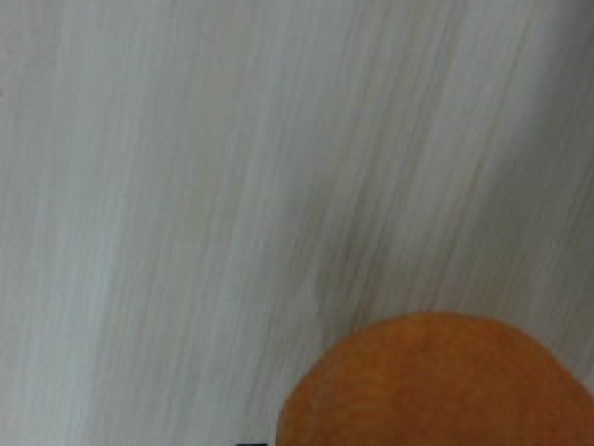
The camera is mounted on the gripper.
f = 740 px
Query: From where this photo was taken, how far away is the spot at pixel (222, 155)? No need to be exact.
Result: The camera is 16 cm from the spot at pixel (222, 155).
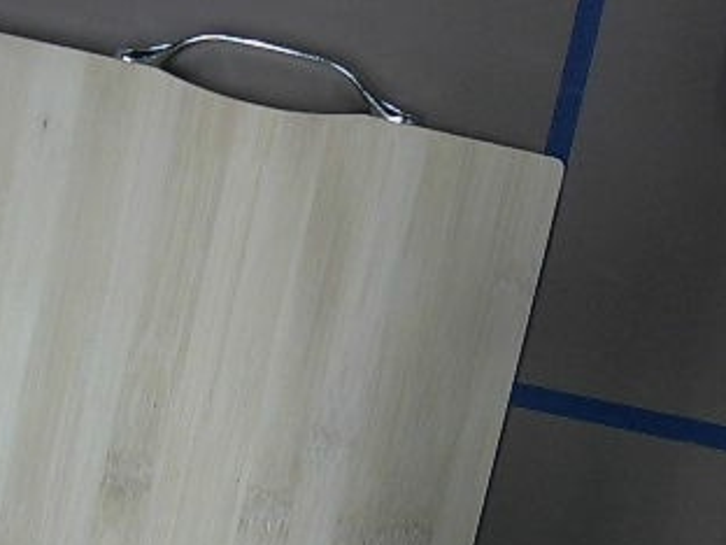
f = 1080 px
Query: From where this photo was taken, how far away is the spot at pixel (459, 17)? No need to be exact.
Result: The camera is 42 cm from the spot at pixel (459, 17).
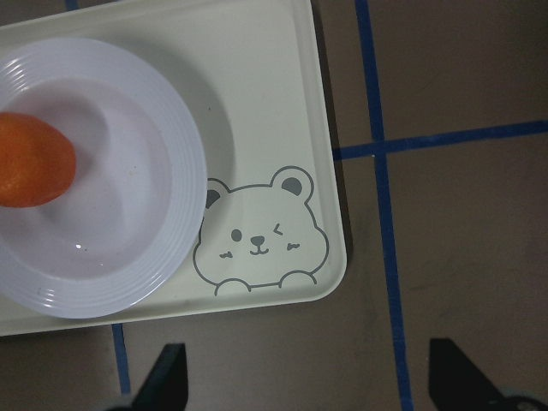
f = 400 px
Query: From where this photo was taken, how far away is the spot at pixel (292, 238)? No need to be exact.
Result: The camera is 33 cm from the spot at pixel (292, 238).
